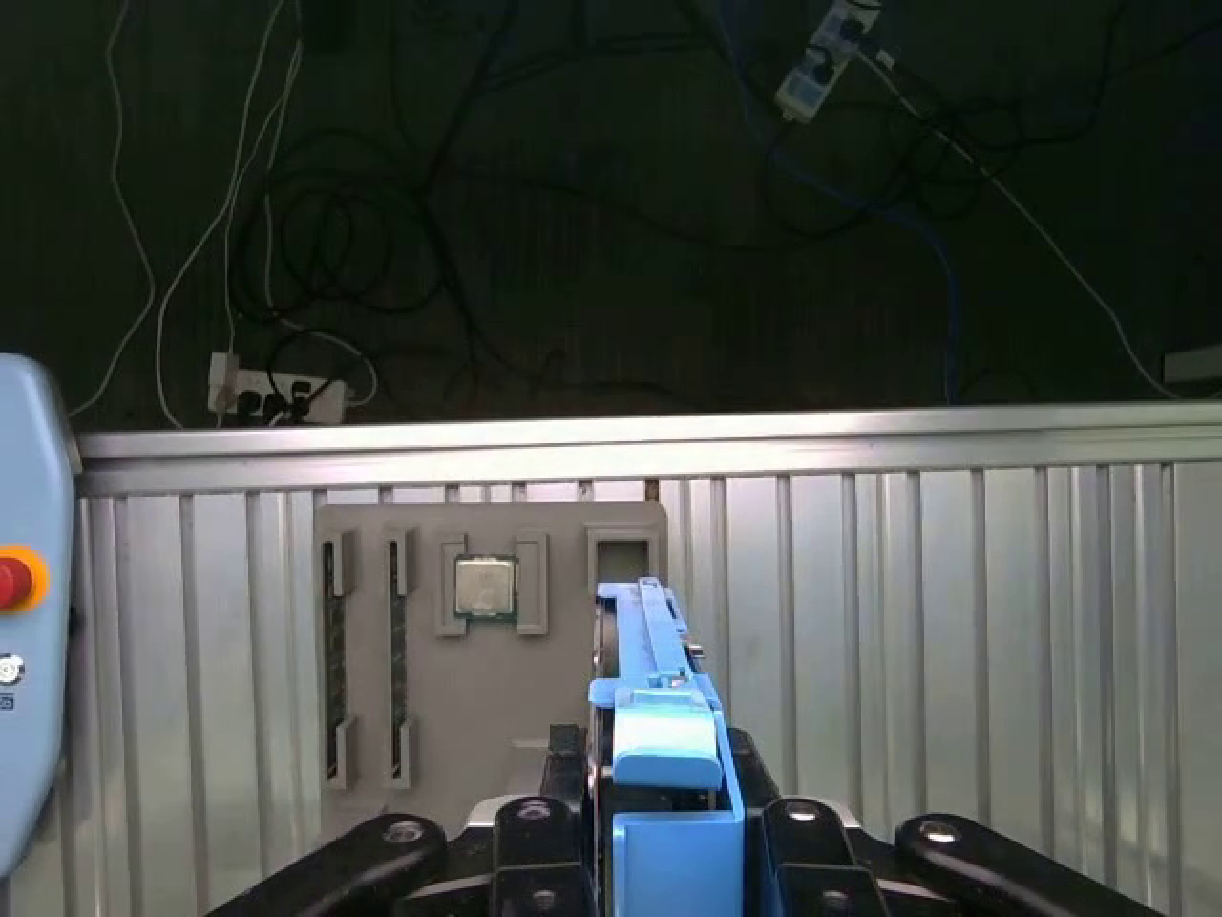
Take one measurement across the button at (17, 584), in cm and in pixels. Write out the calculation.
Actual size ≈ 2.8 cm
Edge pixels: (17, 558), (17, 610)
Size in the image = 610 - 558 = 52 px
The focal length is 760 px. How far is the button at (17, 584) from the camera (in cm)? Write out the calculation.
Depth = focal length * actual size / size in the image = 760 * 2.8 / 52 = 40.9 cm
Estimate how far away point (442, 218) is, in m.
1.282
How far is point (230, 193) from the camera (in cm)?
128.3
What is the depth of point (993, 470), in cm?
46.0
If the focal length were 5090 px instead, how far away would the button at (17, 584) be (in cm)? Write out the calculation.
Depth = focal length * actual size / size in the image = 5090 * 2.8 / 52 = 274.1 cm
